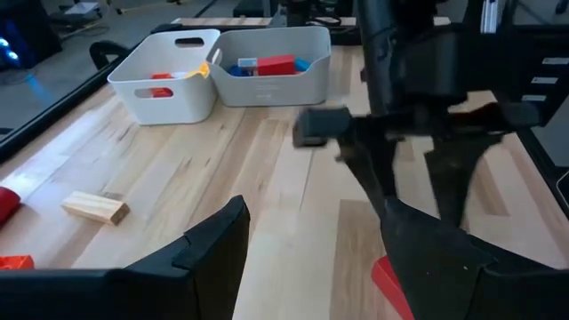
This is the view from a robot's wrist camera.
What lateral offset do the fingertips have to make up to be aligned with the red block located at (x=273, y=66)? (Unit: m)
Looks like 0.034 meters left.

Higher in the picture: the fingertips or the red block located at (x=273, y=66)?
In the picture, the red block located at (x=273, y=66) appears higher than the fingertips.

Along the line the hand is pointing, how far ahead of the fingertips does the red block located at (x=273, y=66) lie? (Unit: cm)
38.9 centimeters or so.

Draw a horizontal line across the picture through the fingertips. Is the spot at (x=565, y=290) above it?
No.

